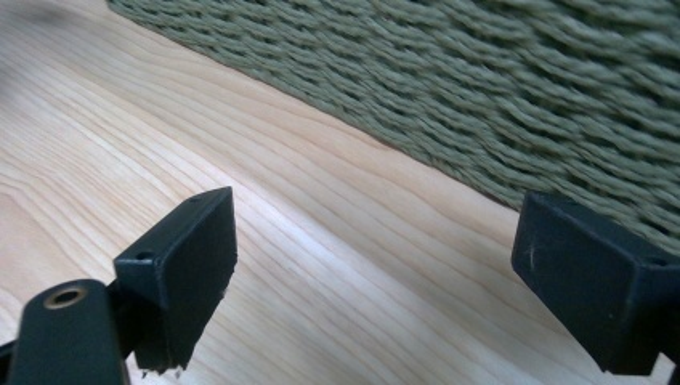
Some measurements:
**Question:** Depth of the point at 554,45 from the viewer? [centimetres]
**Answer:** 9 centimetres

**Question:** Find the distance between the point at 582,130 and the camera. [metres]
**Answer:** 0.10 metres

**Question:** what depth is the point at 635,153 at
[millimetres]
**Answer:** 98 millimetres

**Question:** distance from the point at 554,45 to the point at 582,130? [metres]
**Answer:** 0.03 metres

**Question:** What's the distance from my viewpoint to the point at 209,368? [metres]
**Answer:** 0.11 metres

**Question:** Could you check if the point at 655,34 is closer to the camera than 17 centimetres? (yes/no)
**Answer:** Yes

